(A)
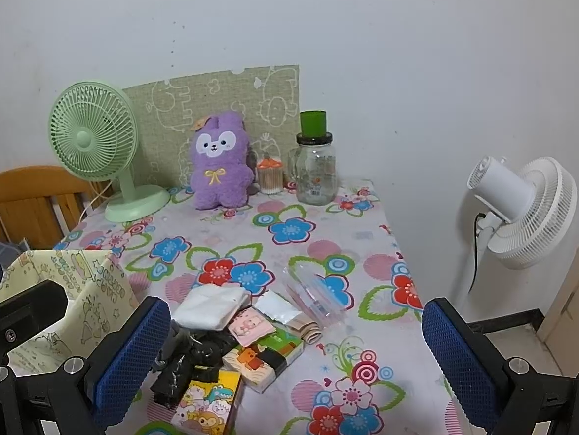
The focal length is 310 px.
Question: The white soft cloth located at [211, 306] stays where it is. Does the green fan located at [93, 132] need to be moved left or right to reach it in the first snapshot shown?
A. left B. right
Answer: B.

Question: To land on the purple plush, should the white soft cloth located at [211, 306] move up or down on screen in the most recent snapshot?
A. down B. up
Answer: B.

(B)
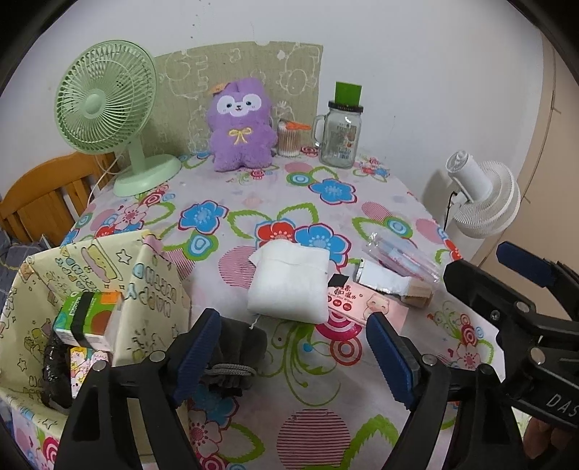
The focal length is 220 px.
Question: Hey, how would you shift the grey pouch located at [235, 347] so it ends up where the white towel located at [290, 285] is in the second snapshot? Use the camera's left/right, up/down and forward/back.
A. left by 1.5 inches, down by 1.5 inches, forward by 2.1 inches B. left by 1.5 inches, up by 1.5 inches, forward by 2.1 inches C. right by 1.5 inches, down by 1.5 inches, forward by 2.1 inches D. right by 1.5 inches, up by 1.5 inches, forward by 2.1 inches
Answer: D.

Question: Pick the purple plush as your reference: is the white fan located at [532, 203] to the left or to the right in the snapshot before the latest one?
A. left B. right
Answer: B.

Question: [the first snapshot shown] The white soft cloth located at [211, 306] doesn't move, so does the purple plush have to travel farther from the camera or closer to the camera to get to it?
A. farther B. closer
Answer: B.

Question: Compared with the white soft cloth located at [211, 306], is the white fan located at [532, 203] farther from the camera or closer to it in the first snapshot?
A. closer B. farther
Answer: B.

